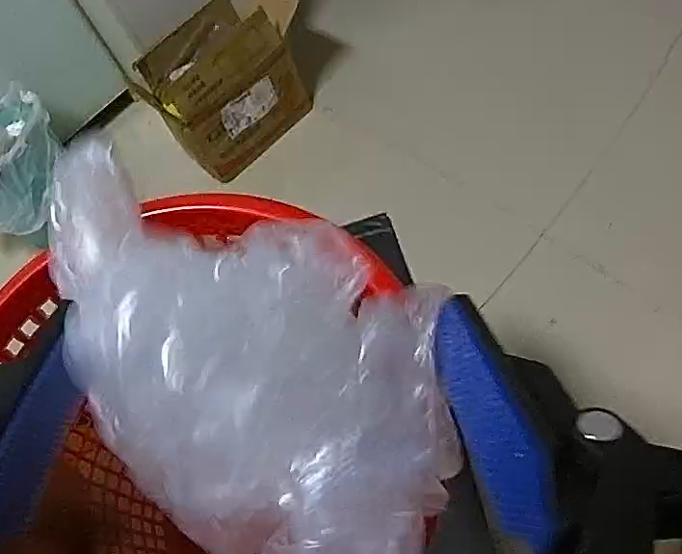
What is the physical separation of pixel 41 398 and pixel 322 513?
0.169 feet

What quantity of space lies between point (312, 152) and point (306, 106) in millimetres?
119

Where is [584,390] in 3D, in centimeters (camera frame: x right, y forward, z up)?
(34.9, 79.6, -17.4)

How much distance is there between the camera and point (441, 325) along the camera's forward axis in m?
0.11

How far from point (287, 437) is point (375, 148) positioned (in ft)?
3.44

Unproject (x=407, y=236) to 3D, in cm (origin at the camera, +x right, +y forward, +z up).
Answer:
(11.3, 100.1, 6.7)

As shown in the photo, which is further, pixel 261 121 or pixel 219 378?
pixel 261 121

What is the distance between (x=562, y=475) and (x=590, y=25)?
1.28 metres

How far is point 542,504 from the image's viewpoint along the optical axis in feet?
0.24

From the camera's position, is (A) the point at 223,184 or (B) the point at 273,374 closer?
(B) the point at 273,374

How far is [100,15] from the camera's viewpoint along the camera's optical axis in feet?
3.44

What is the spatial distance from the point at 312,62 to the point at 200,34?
0.987 ft

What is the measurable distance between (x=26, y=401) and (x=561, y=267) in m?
0.90

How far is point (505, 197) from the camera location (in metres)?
0.98

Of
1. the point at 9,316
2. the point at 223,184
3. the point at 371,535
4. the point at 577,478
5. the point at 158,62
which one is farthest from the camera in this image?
the point at 223,184

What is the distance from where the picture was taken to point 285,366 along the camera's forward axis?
10.3 centimetres

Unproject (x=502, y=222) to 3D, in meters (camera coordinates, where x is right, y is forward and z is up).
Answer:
(0.270, 0.964, 0.084)

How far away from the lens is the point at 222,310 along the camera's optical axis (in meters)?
0.11

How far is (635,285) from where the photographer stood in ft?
2.77

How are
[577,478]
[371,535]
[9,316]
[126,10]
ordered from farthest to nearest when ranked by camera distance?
[126,10]
[9,316]
[371,535]
[577,478]

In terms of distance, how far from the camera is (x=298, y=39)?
1340 mm

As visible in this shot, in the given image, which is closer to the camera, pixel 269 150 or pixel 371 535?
pixel 371 535

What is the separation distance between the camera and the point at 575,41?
1106 millimetres
